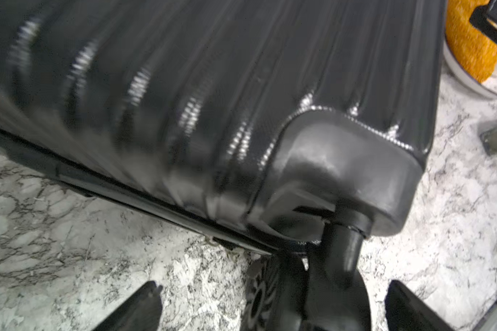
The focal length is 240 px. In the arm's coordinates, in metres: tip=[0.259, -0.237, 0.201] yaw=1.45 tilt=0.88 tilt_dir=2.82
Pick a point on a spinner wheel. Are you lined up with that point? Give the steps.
Spinner wheel: pixel (267, 312)
Where the gripper would land, going straight down: (266, 290)
Gap right in the image: about 0.001 m
Gap up in the image: about -0.007 m
Image right, in the arm's axes = (cos(yaw), sin(yaw)) = (cos(1.45), sin(1.45)) = (0.121, 0.993)
Image up, in the arm's axes = (-sin(yaw), cos(yaw)) = (-0.993, 0.121)
Move = gap right * image right + gap up * image up = 0.001 * (0.121, 0.993) + (-0.007) * (-0.993, 0.121) = (0.007, 0.000) m
New position = tip + move = (0.259, -0.237) + (0.007, 0.000) = (0.266, -0.237) m
Distance to move = sqrt(0.007^2 + 0.000^2) = 0.007 m
Lined up (within 0.02 m)? 0.007 < 0.02, so yes
